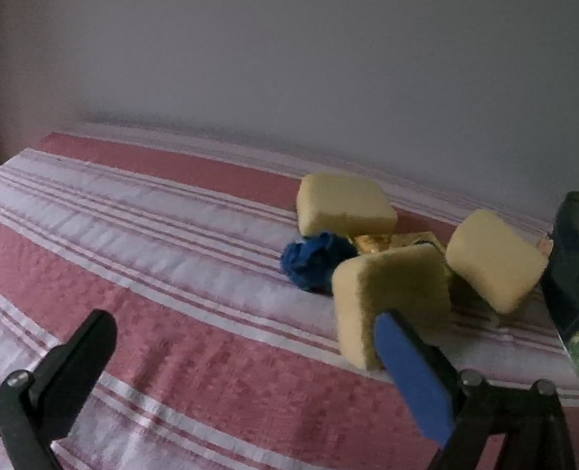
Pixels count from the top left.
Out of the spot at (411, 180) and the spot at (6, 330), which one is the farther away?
the spot at (411, 180)

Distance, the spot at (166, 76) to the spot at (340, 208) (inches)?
11.3 inches

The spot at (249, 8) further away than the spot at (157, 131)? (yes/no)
no

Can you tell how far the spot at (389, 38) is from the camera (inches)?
10.2 inches

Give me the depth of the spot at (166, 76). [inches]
13.2 inches

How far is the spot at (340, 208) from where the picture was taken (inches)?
8.9 inches

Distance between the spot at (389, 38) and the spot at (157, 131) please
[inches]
12.1 inches

